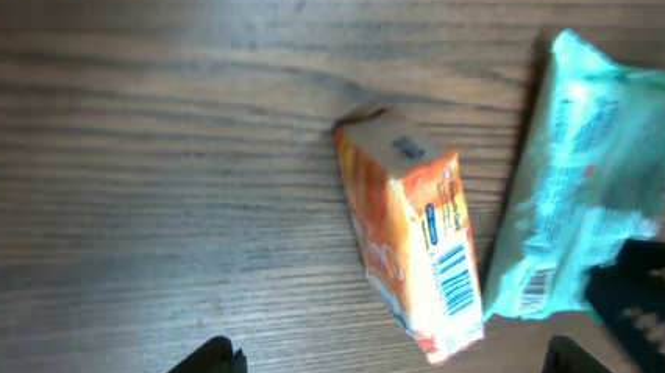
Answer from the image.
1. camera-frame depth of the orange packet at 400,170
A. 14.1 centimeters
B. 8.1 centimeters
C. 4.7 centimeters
A
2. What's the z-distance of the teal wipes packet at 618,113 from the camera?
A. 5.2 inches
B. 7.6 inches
B
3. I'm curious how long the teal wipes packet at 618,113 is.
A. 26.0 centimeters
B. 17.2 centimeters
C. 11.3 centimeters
C
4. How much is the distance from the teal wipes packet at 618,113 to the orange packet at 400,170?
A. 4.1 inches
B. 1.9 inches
A
